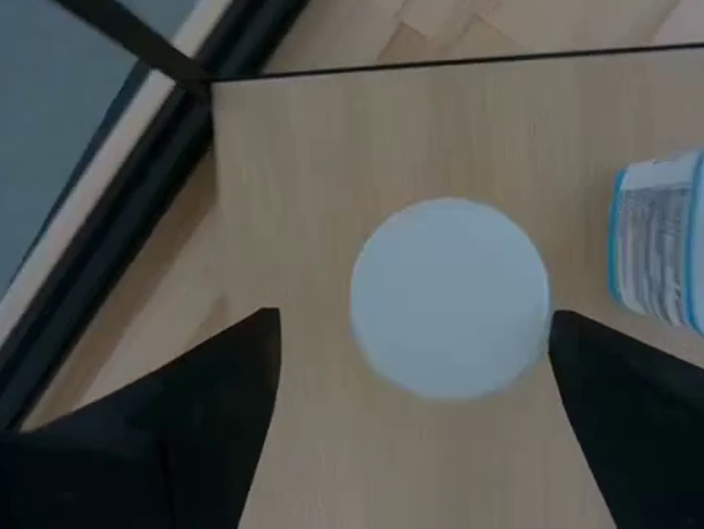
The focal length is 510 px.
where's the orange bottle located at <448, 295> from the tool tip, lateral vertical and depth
5 millimeters right, 8 millimeters up and 5 millimeters forward
